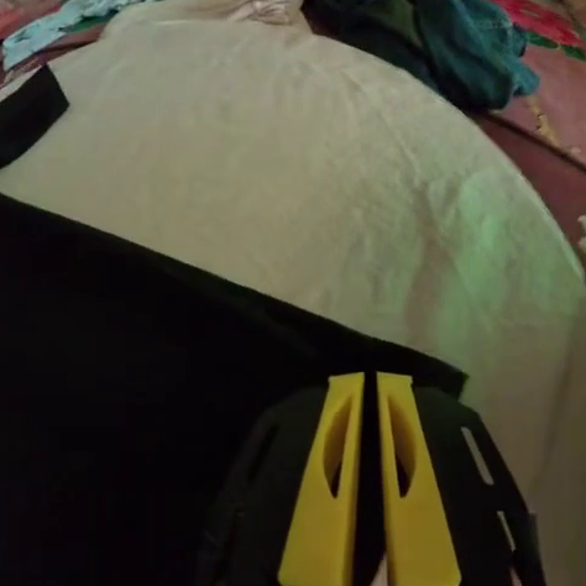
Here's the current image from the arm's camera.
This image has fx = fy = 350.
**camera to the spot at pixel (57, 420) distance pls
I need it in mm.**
207 millimeters

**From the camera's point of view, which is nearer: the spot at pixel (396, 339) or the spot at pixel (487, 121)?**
the spot at pixel (396, 339)

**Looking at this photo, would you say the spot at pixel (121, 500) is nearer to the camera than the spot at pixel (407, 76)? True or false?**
true

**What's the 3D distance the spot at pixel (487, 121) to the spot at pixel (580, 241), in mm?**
214 millimeters

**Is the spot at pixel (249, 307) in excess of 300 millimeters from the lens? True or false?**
false

